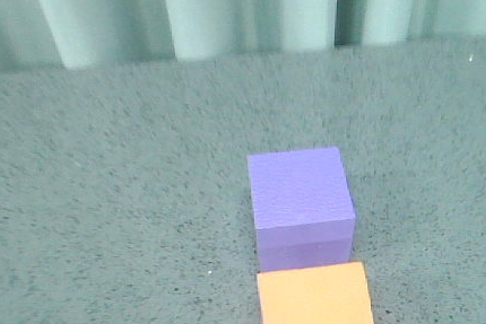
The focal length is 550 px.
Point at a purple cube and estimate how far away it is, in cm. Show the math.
Pixel: (301, 193)
Endpoints: (254, 213), (351, 203)
Size in the image = sqrt((351 - 254)**2 + (213 - 203)**2) = 98 px
Physical size ~ 5.9 cm
Distance from the camera = focal length * physical size / size in the image = 550 * 5.9 / 98 = 33.1 cm
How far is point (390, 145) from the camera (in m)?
0.452
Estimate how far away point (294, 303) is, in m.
0.294
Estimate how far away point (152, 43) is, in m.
0.518
